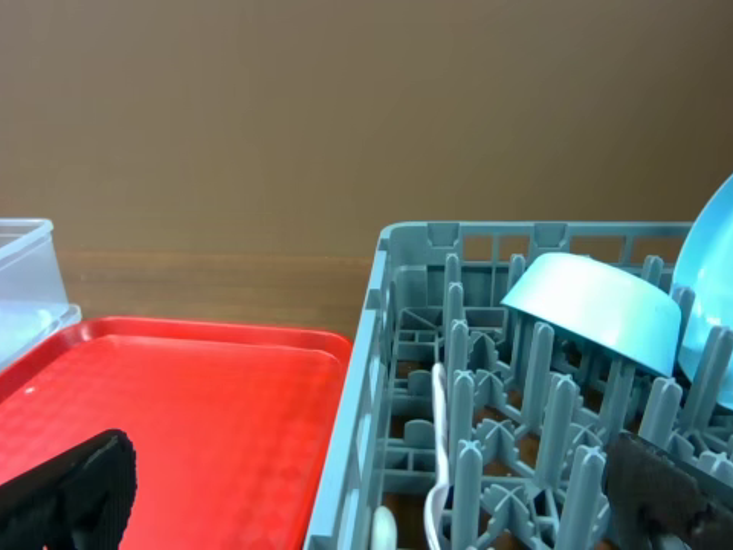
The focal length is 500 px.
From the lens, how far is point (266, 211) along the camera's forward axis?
0.615 meters

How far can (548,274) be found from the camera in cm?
32.2

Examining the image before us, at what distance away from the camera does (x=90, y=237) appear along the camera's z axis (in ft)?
2.191

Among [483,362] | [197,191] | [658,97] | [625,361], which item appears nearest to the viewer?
[625,361]

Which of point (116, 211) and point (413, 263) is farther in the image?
point (116, 211)

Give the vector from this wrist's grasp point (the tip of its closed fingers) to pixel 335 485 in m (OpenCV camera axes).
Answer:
(-0.013, 0.050, 0.106)

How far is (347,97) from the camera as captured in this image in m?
0.544

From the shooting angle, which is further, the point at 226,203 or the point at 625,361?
the point at 226,203

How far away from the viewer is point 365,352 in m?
0.276

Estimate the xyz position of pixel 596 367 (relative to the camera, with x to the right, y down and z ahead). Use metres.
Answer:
(0.168, 0.067, 0.359)

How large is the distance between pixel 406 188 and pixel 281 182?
15.0cm

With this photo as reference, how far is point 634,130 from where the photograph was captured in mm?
513

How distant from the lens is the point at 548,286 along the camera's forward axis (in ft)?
1.039

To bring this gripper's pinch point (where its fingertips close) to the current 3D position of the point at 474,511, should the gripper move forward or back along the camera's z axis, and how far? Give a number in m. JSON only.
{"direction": "forward", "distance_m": 0.153}

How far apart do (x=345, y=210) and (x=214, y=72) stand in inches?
8.38

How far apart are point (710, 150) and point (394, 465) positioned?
466 mm

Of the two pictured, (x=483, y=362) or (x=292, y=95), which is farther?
(x=292, y=95)

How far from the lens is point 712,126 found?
1.643ft

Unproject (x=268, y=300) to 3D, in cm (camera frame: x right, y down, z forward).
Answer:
(-11.0, 2.8, 55.5)

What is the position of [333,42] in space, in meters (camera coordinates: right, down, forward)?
(-0.035, -0.247, 0.522)

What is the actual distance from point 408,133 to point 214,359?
0.314 metres

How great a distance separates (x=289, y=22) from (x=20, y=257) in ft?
1.146

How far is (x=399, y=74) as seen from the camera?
526 mm

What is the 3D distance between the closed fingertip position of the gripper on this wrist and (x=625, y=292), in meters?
0.259

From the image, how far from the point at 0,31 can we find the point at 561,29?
622 mm

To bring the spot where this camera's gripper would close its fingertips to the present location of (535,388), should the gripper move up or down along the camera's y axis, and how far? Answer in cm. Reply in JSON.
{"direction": "down", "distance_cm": 4.1}

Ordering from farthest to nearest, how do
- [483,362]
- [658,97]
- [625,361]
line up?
[658,97] → [483,362] → [625,361]
